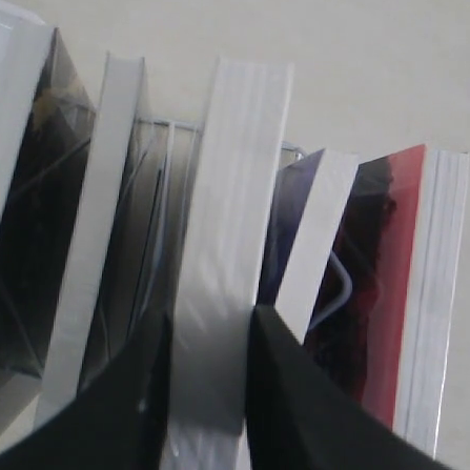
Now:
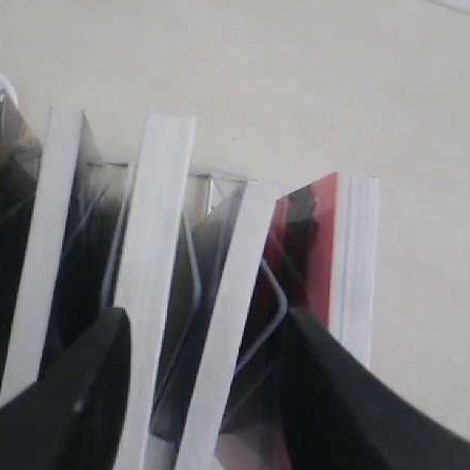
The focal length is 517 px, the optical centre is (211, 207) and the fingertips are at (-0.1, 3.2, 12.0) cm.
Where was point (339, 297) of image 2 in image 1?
[418, 285]
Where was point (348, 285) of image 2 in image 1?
[429, 273]
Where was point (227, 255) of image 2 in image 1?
[296, 233]
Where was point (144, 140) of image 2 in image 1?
[214, 92]
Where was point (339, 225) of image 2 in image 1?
[422, 205]
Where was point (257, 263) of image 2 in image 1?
[330, 243]
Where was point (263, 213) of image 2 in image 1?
[340, 188]
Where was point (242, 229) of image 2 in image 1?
[314, 204]
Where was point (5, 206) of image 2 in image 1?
[50, 159]
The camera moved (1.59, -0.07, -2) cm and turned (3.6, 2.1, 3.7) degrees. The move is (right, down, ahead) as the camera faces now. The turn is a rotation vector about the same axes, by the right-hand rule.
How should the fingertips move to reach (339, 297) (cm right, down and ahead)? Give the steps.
In image 1: (418, 285)
Lens distortion: small
With the camera's turn undone = (418, 285) rotated by (-3.6, -2.1, -3.7) degrees = (404, 304)
Shift in x = 404 - 339 = 65 px
Pixels from centre = 404 - 211 = 193 px
Depth = (focal length × move right - pixels from centre × move ahead) / shift = (517 × 1.59 - 193 × (-2)) / 65 = (822.03 - (-386)) / 65 = 1208.03 / 65 = 18.6 cm
Right of the camera = (x - centre x) × depth / focal length = (339 - 211) × 18.6 / 517 = 4.6 cm
Down from the camera = (y - centre y) × depth / focal length = (297 - 207) × 18.6 / 517 = 3.2 cm
From the fingertips = (right, down, depth) - fingertips = (4.6, 3.2, 18.6) - (-0.1, 3.2, 12.0) = (4.7, 0.0, 6.6) cm
Is that point where the fingertips would close? no
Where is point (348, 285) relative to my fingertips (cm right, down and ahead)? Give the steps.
In image 1: (429, 273)
Lens distortion: small
With the camera's turn undone = (429, 273) rotated by (-3.6, -2.1, -3.7) degrees = (414, 291)
Shift in x = 414 - 348 = 66 px
Pixels from centre = 414 - 211 = 203 px
Depth = (focal length × move right - pixels from centre × move ahead) / shift = (517 × 1.59 - 203 × (-2)) / 66 = (822.03 - (-406)) / 66 = 1228.03 / 66 = 18.6 cm
Right of the camera = (x - centre x) × depth / focal length = (348 - 211) × 18.6 / 517 = 4.9 cm
Down from the camera = (y - centre y) × depth / focal length = (285 - 207) × 18.6 / 517 = 2.8 cm
From the fingertips = (right, down, depth) - fingertips = (4.9, 2.8, 18.6) - (-0.1, 3.2, 12.0) = (5.0, -0.4, 6.6) cm
Is that point where the fingertips would close? no
